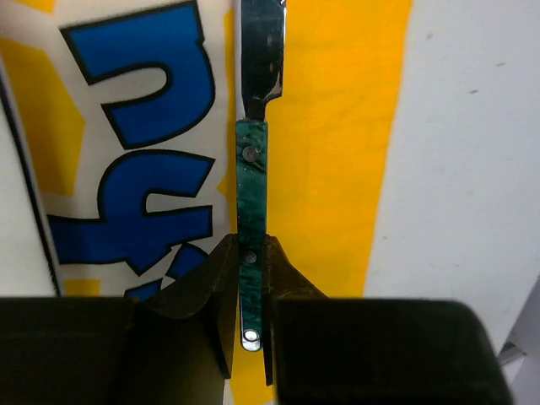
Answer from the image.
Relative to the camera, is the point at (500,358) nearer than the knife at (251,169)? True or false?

false

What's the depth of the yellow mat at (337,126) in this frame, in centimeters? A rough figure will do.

16 cm

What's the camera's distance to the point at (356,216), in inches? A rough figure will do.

7 in

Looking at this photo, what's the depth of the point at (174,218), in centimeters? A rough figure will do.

14 cm

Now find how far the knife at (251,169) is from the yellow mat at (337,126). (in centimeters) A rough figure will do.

5 cm

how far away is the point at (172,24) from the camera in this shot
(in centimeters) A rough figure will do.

11 cm

